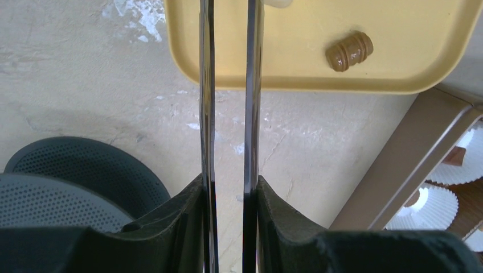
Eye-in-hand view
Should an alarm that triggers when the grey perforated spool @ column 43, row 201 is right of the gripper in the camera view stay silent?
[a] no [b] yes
[b]
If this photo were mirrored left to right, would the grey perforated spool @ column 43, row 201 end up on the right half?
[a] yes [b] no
[a]
